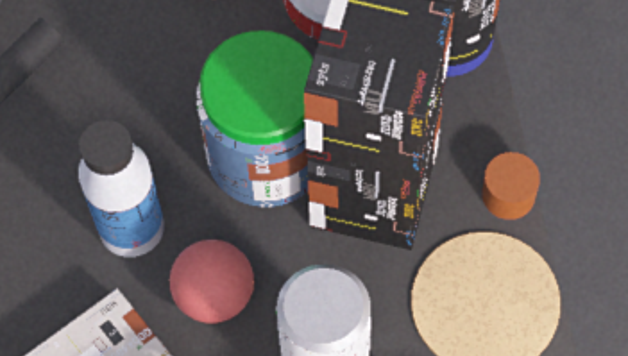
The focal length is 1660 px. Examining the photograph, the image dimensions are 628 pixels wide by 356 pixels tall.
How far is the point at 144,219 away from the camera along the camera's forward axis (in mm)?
1053

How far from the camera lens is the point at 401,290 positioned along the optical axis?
1.085m

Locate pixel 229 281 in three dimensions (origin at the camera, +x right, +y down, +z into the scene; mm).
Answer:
(-52, 64, 1039)

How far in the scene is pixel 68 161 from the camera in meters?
1.126

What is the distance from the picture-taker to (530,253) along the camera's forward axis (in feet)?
3.575

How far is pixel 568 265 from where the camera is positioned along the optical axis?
1833 millimetres

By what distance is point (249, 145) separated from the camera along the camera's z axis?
1.026 metres

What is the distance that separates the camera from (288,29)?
116.4cm

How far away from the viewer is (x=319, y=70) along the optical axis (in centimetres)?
92.1

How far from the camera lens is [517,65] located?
193.4 cm
